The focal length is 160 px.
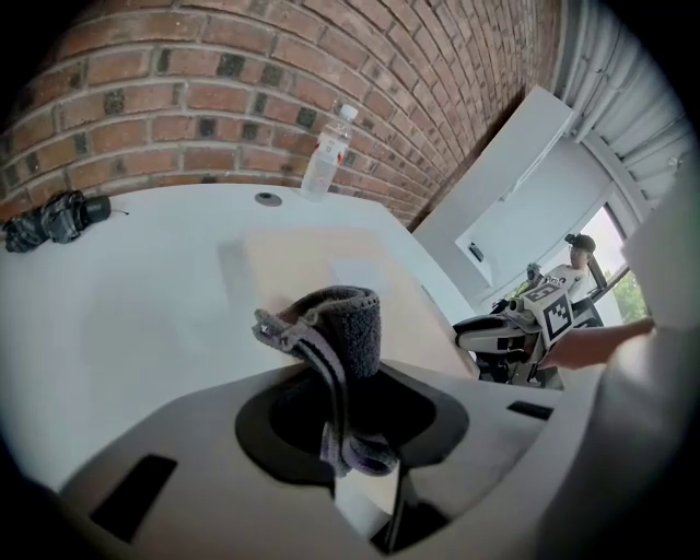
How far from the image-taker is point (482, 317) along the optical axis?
248 mm

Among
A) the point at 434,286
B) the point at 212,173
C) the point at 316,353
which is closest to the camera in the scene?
the point at 316,353

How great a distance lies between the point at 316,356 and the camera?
7.6 centimetres

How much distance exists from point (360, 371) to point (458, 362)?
20.6 centimetres

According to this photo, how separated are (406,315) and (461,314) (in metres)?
0.33

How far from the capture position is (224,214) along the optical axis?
0.23 metres

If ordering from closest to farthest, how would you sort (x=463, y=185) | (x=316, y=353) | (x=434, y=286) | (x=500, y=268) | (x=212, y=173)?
(x=316, y=353)
(x=212, y=173)
(x=434, y=286)
(x=463, y=185)
(x=500, y=268)

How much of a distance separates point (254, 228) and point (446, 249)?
1071 millimetres

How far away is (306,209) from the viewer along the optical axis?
35.6 centimetres

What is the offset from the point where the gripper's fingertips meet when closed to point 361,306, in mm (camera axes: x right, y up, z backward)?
(-1, 39, 26)

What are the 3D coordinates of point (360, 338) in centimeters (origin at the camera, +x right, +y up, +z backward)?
(0.6, -3.1, -8.3)

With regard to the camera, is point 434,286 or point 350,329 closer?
point 350,329

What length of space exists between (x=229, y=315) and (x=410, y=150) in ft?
2.44

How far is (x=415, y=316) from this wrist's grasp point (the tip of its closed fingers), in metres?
0.14

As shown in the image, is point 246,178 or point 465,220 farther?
point 465,220

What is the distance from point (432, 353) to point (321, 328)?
182 mm

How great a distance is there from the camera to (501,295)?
1645 mm

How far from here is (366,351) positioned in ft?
0.28

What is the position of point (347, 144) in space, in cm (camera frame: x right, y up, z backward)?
(-0.2, 29.3, -30.1)

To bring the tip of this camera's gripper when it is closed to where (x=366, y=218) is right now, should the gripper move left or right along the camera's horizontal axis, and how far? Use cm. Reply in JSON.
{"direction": "right", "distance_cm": 4.8}

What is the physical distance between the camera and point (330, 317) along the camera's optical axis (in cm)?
8.1

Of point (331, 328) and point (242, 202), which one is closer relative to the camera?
point (331, 328)

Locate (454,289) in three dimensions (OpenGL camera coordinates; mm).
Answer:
(348, -32, -488)

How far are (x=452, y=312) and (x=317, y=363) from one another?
0.44m

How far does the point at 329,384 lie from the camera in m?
0.08

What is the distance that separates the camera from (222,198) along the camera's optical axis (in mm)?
252

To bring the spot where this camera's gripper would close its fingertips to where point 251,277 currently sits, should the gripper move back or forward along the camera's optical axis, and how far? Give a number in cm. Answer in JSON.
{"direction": "forward", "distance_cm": 9.1}
